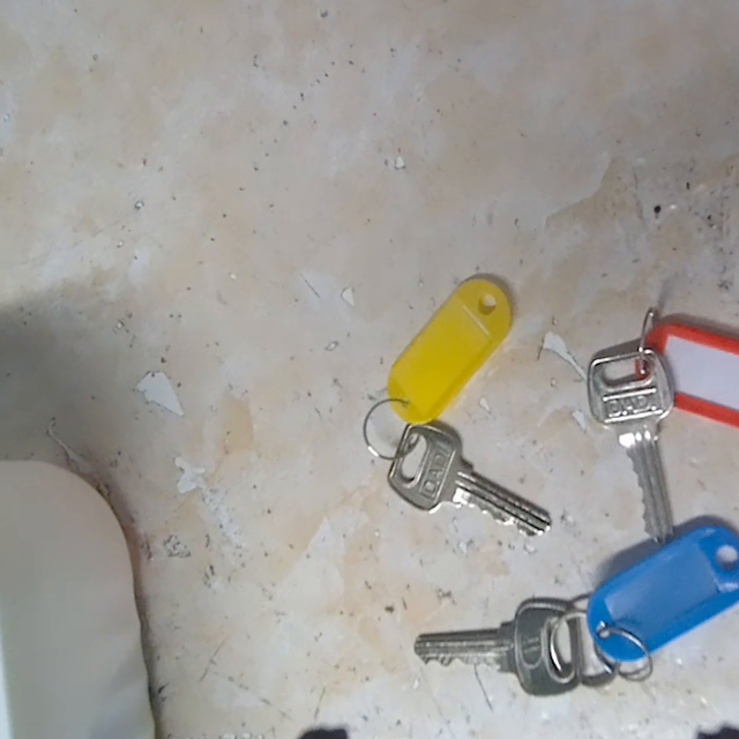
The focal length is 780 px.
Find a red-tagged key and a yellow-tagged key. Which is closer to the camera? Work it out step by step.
Red-tagged key: at (736, 383), depth ≈ 21.6 cm
Yellow-tagged key: at (467, 330), depth ≈ 23.8 cm
Compare the depths: 21.6 < 23.8
Answer: red-tagged key
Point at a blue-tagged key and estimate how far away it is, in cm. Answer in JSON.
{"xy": [682, 586], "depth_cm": 21.6}
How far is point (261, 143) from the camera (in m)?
0.264
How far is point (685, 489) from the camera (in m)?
0.221
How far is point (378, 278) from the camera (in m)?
0.250
